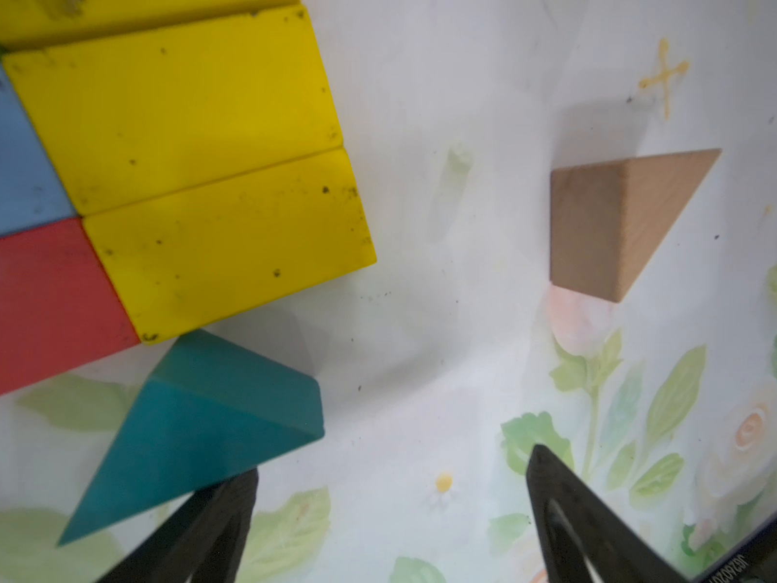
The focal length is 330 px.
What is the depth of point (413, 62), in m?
0.099
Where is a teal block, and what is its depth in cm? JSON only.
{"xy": [227, 409], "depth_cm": 7.3}
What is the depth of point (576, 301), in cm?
13.7
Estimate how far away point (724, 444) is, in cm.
19.2
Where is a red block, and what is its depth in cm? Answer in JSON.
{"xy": [32, 312], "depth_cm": 7.2}
